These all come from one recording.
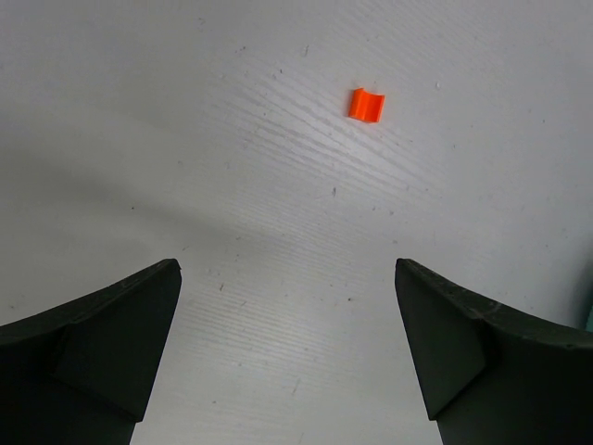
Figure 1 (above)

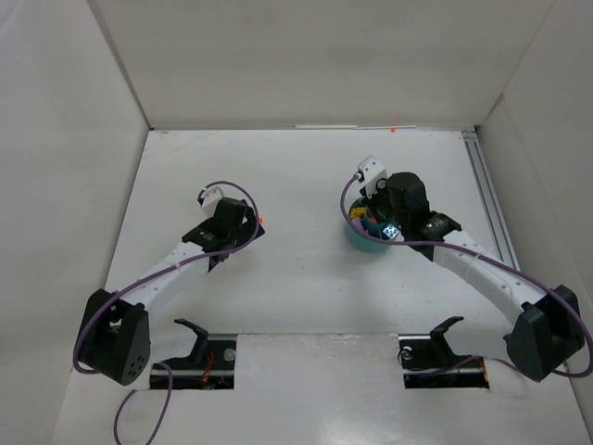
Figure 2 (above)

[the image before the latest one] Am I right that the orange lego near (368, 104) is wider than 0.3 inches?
Yes
